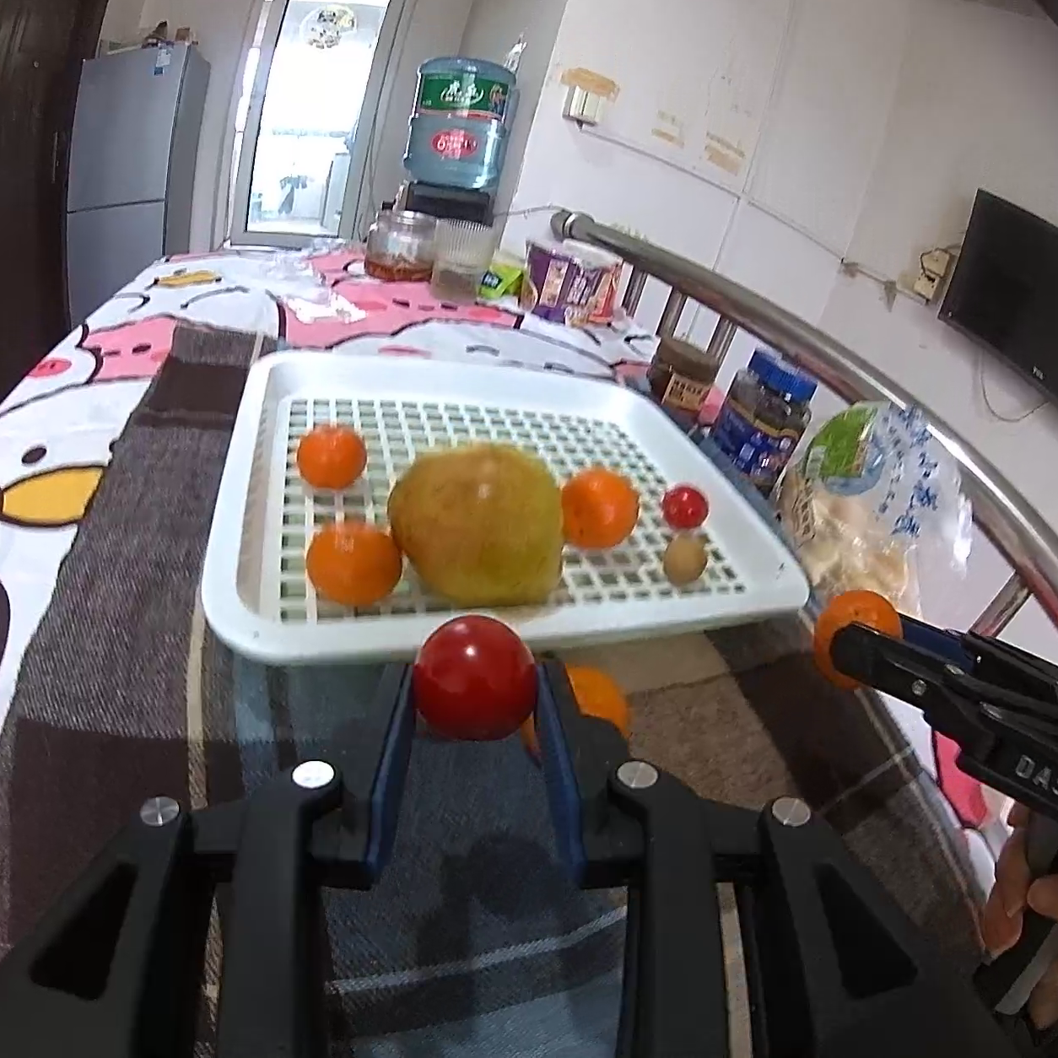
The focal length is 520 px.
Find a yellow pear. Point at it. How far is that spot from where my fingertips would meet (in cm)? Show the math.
Where the fingertips would meet: at (471, 677), depth ≈ 13.1 cm
Yellow pear: at (472, 515), depth ≈ 19.0 cm
Forward = object depth − fingertip depth = 19.0 − 13.1 = 5.9 cm
Right of the fingertips ≈ 0.1 cm
Down from the fingertips ≈ -4.5 cm
Straight-line distance = √(forward² + right² + down²) = √(5.9² + 0.1² + (-4.5)²) = 7.4 cm
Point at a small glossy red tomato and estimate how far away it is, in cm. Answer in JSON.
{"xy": [683, 504], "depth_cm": 30.6}
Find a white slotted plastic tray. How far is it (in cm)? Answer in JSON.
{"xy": [407, 404], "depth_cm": 36.2}
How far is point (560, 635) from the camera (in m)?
0.196
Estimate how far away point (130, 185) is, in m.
1.414
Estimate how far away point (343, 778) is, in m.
0.079
